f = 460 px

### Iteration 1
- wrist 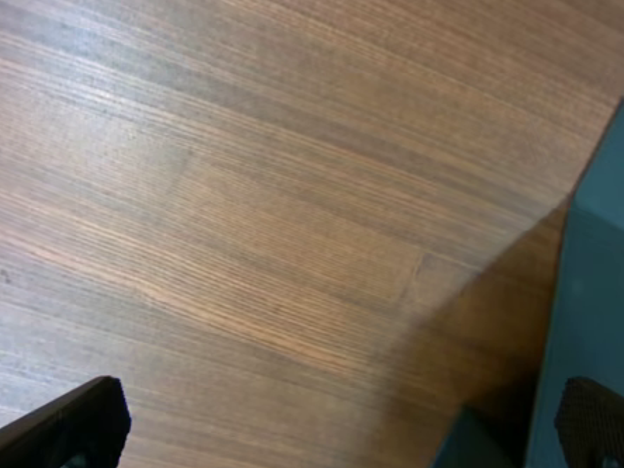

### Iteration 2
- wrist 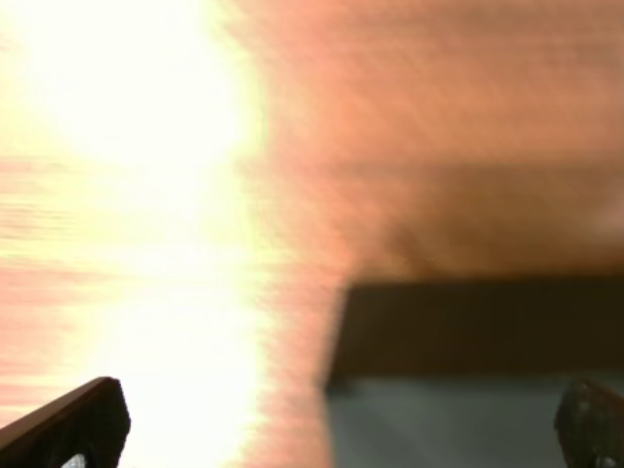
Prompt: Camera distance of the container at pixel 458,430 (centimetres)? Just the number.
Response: 14.1

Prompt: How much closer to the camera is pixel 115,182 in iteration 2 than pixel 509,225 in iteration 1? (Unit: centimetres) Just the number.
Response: 8.1

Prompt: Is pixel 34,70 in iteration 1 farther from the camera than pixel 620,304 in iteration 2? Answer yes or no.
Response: Yes

